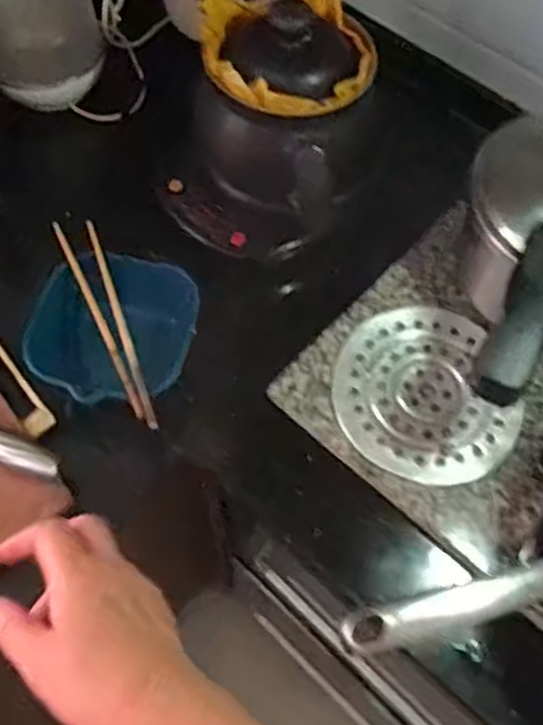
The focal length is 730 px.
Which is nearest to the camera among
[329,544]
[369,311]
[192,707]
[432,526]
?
[192,707]

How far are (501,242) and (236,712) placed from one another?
469 millimetres

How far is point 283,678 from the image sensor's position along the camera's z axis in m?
1.078

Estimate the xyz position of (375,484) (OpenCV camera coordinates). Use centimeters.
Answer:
(9.8, 11.4, 69.3)

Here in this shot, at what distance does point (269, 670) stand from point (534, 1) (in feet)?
3.059

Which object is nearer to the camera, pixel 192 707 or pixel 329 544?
pixel 192 707

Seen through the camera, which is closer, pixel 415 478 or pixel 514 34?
pixel 415 478

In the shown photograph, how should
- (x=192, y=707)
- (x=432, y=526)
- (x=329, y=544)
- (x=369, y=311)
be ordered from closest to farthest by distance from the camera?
(x=192, y=707) < (x=432, y=526) < (x=369, y=311) < (x=329, y=544)

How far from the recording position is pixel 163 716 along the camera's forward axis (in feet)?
1.199

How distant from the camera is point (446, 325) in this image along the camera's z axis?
76.1 cm

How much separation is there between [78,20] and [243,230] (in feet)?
1.065

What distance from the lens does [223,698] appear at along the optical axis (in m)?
0.379

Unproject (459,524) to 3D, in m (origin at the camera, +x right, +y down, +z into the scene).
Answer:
(0.175, 0.149, 0.683)

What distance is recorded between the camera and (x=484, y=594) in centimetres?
49.0

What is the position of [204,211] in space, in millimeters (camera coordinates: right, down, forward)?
(-75, -169, 809)

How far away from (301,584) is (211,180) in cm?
46.9

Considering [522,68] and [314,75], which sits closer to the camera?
[314,75]

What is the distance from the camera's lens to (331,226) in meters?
0.816

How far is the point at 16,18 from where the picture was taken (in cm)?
80.5

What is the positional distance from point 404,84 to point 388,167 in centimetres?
9.6

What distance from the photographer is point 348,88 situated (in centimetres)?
67.6

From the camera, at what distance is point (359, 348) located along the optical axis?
75.2 cm

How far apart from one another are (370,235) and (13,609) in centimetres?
55.8
